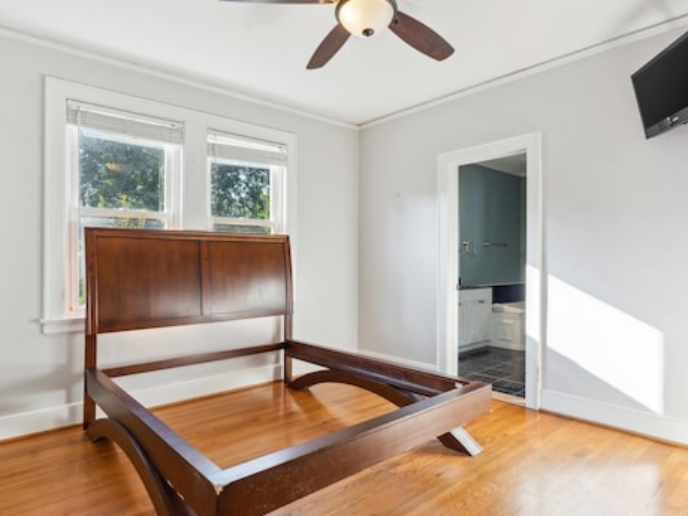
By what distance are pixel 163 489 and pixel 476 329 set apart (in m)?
4.31

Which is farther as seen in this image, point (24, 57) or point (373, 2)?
point (24, 57)

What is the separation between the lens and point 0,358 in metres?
2.93

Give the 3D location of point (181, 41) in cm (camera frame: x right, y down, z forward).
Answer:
(-107, -144, 306)

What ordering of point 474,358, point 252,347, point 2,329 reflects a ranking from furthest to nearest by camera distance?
point 474,358, point 252,347, point 2,329

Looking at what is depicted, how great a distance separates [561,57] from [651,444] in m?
2.67

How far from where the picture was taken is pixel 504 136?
11.4 feet

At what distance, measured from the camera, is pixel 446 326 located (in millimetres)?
3903

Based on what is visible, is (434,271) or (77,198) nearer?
(77,198)

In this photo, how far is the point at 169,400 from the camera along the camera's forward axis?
3508 millimetres

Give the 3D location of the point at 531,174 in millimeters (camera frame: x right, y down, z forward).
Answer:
(1440, -635, 3267)

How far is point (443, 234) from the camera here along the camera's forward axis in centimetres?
395

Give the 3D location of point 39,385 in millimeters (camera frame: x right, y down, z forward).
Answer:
(-2009, 852, 3047)

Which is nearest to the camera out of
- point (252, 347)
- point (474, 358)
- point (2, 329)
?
point (2, 329)

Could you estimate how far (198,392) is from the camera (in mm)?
3636

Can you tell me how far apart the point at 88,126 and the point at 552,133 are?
333 cm

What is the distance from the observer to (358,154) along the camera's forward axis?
4.87 meters

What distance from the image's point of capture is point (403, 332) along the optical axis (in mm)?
4349

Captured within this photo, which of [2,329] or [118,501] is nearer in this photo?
[118,501]

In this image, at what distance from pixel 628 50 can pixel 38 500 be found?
4209 millimetres

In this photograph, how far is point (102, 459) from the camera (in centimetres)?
259

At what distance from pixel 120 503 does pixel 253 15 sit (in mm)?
2731

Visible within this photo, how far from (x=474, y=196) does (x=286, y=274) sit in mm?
2989
